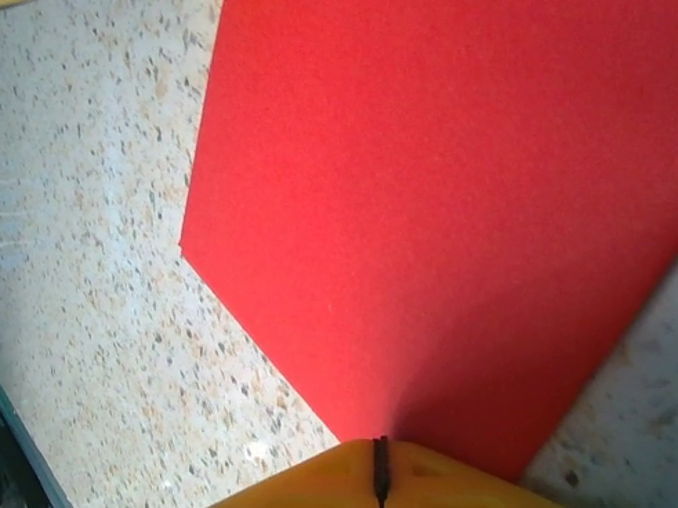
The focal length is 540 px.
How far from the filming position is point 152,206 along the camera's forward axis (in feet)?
0.500

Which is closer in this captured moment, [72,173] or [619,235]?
[619,235]

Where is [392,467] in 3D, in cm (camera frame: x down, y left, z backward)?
(3.1, -0.8, -7.7)

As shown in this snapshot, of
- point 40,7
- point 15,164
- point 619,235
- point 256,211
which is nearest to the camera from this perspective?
point 619,235

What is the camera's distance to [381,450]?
83 millimetres

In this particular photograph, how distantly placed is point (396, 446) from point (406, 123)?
0.050 metres

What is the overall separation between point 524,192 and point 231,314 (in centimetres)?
8.2

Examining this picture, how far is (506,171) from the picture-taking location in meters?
0.068

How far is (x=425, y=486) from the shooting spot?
71 mm

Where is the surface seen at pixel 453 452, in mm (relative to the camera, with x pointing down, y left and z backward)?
(31, -18, -82)

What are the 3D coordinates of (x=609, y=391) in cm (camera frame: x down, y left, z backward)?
(1.7, -3.3, -6.4)

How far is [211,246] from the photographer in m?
0.130

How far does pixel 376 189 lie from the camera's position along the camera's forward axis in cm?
8.6

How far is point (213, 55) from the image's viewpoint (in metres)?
0.118

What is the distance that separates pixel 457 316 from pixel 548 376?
0.015 metres

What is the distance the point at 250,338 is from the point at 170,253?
40 millimetres

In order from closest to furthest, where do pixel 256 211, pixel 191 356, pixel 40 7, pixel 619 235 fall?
pixel 619 235 < pixel 256 211 < pixel 191 356 < pixel 40 7

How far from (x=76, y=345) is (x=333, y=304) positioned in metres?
0.167

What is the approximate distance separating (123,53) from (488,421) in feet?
0.445

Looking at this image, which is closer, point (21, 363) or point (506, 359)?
point (506, 359)

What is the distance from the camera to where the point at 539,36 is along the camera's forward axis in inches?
2.46

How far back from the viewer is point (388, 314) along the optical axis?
0.088m

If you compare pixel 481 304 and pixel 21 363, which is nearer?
pixel 481 304
